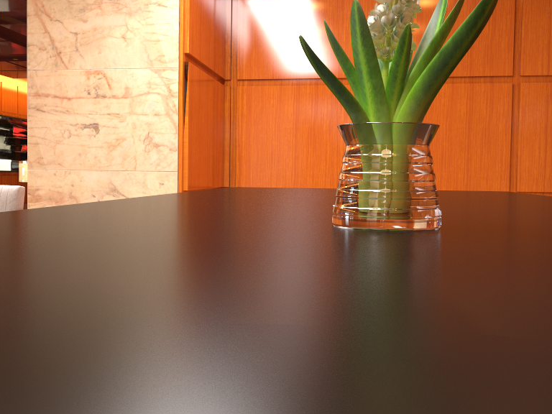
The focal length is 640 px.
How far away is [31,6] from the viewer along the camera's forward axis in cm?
372

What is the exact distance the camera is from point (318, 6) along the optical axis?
4619mm

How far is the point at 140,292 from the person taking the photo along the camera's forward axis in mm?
273

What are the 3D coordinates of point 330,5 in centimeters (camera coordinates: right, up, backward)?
(39, 145, -461)

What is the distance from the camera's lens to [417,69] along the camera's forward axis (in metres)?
0.61

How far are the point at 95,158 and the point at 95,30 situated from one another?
750mm

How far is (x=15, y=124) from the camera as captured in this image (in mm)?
16498

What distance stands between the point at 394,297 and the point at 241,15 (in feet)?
15.3

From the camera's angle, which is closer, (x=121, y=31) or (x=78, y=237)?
(x=78, y=237)

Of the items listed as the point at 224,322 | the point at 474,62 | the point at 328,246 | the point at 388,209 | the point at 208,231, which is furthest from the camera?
the point at 474,62

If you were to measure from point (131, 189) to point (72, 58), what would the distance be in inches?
33.5

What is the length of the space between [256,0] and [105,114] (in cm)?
163

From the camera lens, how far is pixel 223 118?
15.4ft

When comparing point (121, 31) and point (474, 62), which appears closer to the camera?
point (121, 31)

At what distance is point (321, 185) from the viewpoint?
15.4 feet

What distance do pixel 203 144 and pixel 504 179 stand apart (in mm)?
2110

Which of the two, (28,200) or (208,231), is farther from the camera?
(28,200)

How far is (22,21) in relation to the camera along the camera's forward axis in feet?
29.2

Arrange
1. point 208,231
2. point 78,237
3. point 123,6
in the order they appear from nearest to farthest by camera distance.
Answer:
1. point 78,237
2. point 208,231
3. point 123,6

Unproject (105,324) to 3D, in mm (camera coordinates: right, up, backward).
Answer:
(-58, -40, -215)

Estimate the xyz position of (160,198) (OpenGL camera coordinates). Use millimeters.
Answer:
(-221, 16, -1211)

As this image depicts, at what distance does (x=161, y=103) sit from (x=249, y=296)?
11.5ft

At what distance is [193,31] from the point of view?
3.76 m
